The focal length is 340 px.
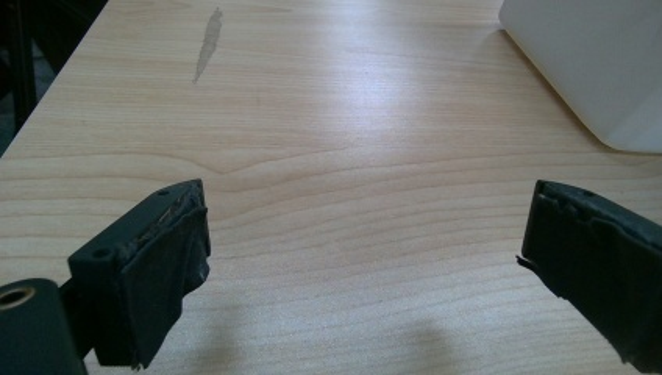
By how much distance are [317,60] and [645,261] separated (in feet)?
0.637

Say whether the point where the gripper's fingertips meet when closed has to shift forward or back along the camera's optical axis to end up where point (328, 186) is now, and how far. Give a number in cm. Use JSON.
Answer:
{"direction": "forward", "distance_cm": 3.8}

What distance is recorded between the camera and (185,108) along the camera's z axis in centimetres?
17.5

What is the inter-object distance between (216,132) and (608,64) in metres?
0.208

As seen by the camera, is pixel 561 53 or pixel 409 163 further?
pixel 561 53

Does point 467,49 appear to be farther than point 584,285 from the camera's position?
Yes

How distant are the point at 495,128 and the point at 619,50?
0.224 ft

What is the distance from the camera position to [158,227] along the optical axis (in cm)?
6.8

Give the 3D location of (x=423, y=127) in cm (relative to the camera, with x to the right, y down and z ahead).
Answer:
(5.1, -3.3, 18.5)

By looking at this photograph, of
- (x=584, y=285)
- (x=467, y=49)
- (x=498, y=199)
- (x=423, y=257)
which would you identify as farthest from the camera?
(x=467, y=49)

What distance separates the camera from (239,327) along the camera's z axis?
11.0 centimetres

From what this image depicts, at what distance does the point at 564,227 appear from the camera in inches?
3.14

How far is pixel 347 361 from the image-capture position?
0.106 m

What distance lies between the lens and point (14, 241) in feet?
0.394

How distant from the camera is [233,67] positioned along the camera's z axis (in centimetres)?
20.3

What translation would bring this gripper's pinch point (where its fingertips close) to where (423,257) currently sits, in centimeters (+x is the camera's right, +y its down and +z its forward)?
(2.7, 2.0, 2.0)

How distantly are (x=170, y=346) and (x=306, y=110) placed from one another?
0.416ft

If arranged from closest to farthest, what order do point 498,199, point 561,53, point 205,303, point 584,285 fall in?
1. point 584,285
2. point 205,303
3. point 498,199
4. point 561,53

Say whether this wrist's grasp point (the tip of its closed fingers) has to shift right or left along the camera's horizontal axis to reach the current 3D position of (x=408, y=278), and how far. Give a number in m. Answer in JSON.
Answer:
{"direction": "right", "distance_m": 0.019}

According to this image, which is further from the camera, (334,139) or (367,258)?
(334,139)

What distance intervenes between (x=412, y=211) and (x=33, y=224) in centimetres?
14.8

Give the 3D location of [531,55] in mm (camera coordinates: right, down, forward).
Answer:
(139, -92, 234)

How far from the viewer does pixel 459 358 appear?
0.110 meters

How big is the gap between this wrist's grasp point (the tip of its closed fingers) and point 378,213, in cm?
3.3

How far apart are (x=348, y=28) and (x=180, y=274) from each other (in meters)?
0.228

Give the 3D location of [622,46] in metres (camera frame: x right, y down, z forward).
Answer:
(0.148, -0.072, 0.171)

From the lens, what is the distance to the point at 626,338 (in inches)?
2.68
